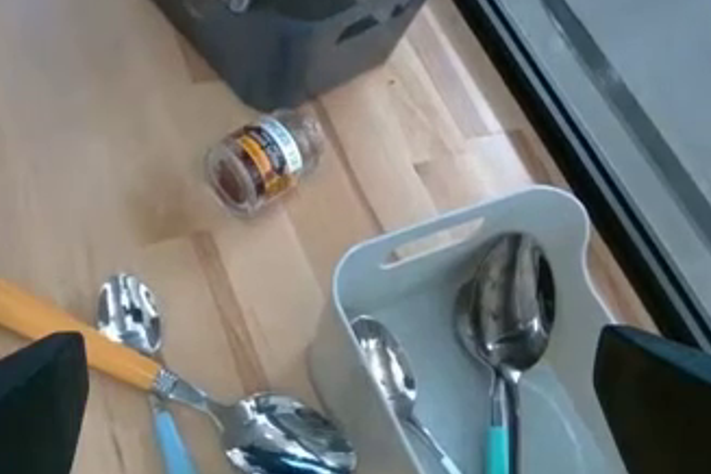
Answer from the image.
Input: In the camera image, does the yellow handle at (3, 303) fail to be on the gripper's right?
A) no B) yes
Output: B) yes
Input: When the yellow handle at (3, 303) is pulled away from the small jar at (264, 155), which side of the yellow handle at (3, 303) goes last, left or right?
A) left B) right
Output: B) right
